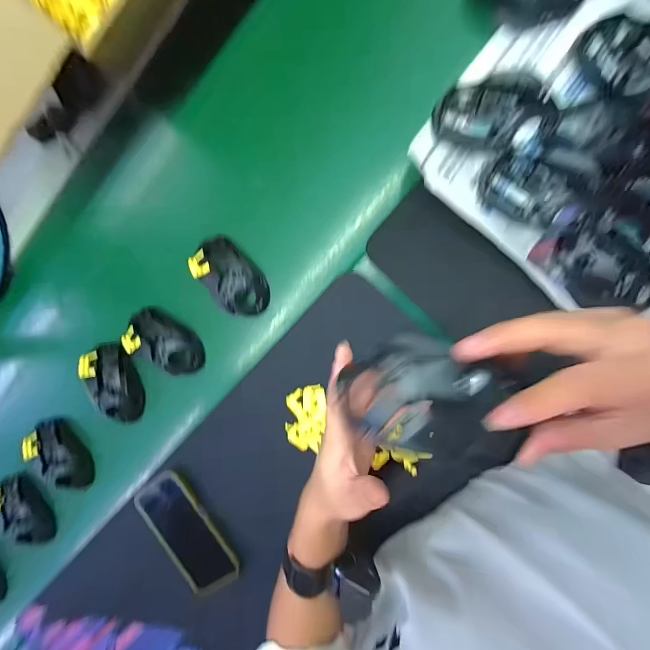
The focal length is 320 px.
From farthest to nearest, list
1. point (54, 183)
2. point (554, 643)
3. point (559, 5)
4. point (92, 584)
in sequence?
point (54, 183) → point (92, 584) → point (559, 5) → point (554, 643)

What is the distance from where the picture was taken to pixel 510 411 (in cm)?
17.7

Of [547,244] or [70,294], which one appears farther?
[70,294]

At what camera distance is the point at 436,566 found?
28.0cm

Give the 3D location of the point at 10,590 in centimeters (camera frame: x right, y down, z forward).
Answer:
(-50.8, 42.8, 52.1)

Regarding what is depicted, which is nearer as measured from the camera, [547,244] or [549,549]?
[549,549]

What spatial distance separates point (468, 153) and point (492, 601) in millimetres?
406

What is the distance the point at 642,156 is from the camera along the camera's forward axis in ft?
1.086

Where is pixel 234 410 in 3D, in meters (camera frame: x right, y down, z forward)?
(-0.115, 0.108, 0.412)

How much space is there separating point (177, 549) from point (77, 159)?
570 millimetres

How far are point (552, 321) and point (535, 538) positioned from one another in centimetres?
19.1

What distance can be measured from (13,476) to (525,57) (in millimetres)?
879

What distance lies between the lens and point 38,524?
0.500 meters

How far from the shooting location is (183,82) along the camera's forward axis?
1.801 feet

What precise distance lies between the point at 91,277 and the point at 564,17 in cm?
71.6

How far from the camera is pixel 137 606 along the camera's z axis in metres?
0.473

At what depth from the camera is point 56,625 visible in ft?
1.614

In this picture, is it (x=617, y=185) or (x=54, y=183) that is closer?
(x=617, y=185)

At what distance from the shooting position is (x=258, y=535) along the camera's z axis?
43.5 centimetres

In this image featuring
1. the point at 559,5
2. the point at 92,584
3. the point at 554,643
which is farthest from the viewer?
the point at 92,584

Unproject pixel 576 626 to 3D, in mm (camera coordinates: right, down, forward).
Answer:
(147, 177, 189)

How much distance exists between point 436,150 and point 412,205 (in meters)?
0.060

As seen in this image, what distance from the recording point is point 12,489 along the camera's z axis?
1.616 feet
